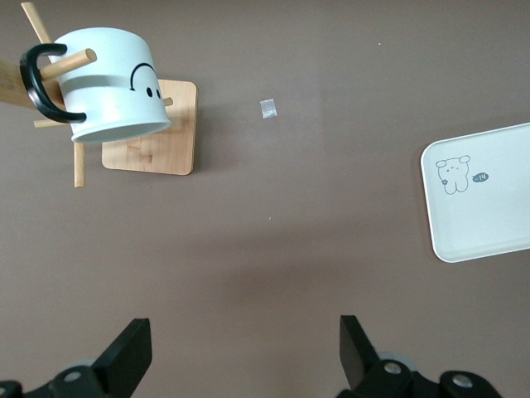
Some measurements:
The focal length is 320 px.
Operator: Find the tray located at (475, 173) in the image. Is the white cup to the right or left of it?
Robot: left
Operator: Is the white cup closer to the camera than the tray located at (475, 173)? Answer closer if so, farther if not.
Robot: closer
Operator: With an aperture of 6cm, is the gripper wide enough for the white cup?
Robot: Nope.
Operator: To get the tray located at (475, 173) onto the white cup, is the required image direction down or up?
Robot: up
